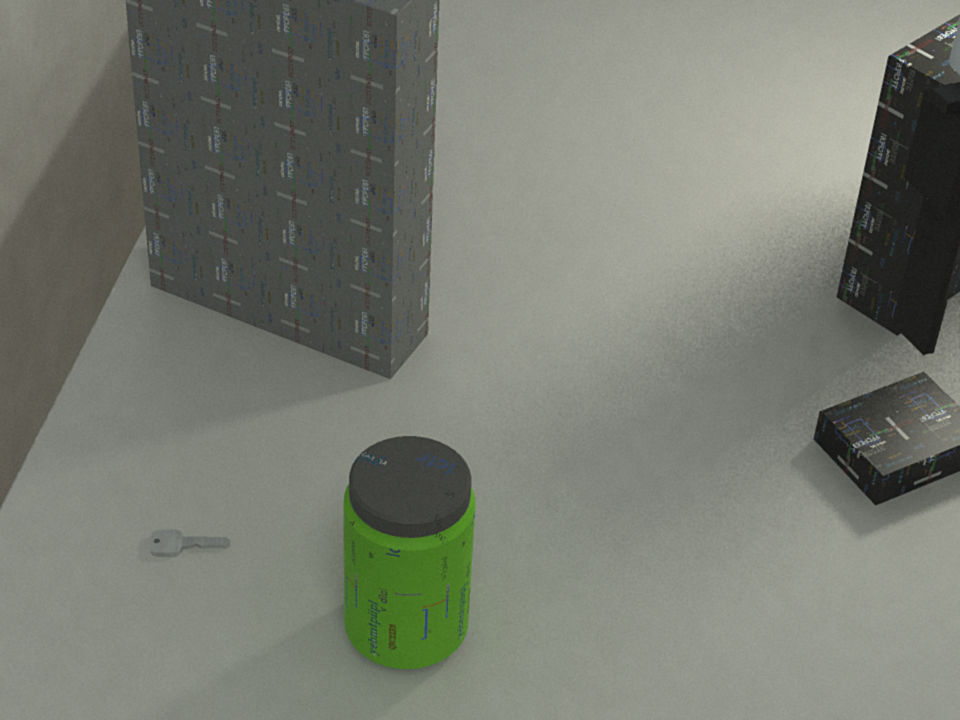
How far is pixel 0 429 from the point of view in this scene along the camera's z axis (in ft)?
5.317

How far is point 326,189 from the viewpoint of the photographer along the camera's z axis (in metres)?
1.278

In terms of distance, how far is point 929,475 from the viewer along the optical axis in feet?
4.270

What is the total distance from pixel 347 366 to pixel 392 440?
24.1 cm

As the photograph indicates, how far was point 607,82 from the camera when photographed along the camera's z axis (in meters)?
1.634

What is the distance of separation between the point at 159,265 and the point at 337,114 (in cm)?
23.3

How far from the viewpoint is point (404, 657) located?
1162 millimetres

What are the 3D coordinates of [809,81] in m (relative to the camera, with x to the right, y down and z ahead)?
(0.272, -0.230, 1.648)

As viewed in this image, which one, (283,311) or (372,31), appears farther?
(283,311)

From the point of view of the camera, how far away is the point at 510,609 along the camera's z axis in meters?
1.214

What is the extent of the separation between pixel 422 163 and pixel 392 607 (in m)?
0.303

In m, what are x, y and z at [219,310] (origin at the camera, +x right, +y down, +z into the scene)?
(-0.182, -0.035, 1.401)

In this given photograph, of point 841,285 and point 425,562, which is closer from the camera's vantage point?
point 425,562

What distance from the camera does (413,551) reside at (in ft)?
3.611

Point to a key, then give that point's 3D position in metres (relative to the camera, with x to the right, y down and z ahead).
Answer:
(177,542), at (-0.187, 0.113, 1.238)

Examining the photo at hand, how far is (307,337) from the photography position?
1.374 m

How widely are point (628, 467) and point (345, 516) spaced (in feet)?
0.838

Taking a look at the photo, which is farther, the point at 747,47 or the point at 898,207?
the point at 747,47
